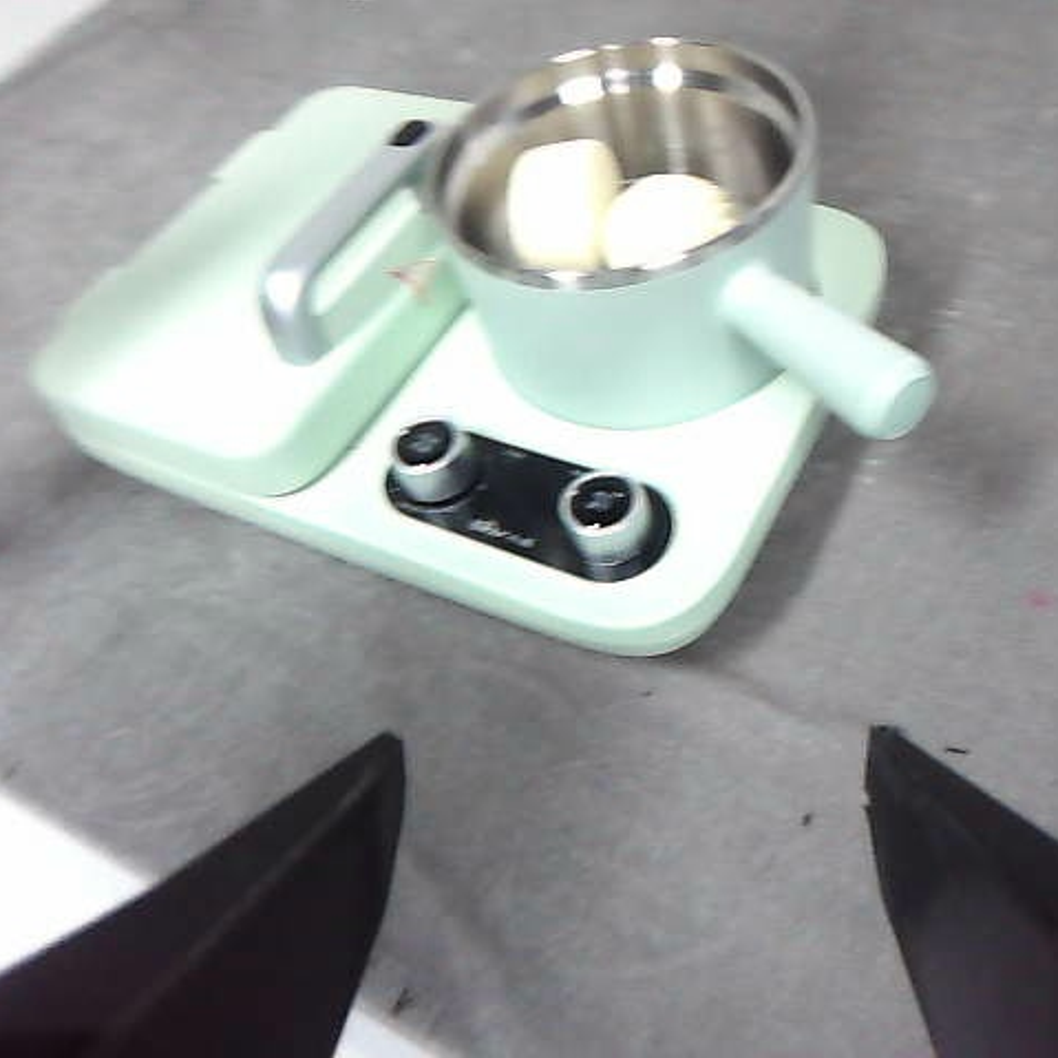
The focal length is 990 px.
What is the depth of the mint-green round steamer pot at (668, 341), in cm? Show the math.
Physical size ≈ 14.3 cm
Opposite edges: (495, 352), (808, 209)
Size in pixels = sqrt((808 - 495)^2 + (352 - 209)^2) = 344 px
Distance from the camera = focal length * physical size / size in pixels = 990 * 14.3 / 344 = 41.2 cm
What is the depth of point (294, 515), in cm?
43.0
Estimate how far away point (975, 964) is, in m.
0.090
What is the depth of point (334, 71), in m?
0.779
